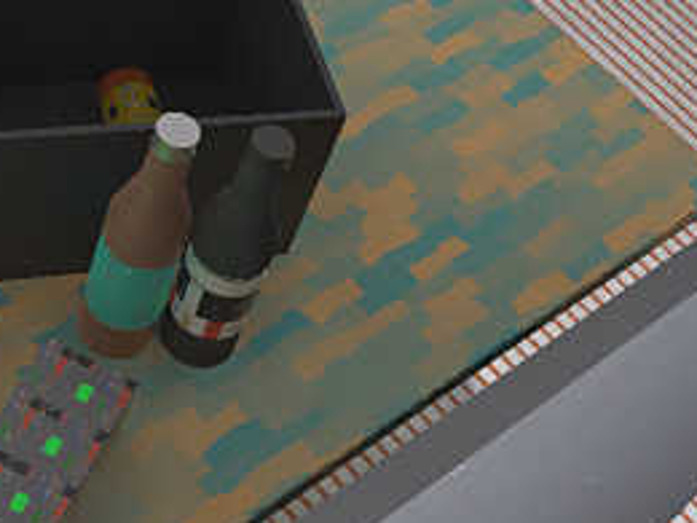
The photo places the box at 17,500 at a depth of 1111 millimetres.
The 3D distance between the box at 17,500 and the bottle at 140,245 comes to 196 millimetres.
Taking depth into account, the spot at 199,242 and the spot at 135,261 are 49 millimetres apart.
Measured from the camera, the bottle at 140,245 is 1177 millimetres away.
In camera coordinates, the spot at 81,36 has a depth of 1391 millimetres.
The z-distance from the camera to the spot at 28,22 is 1358 millimetres.
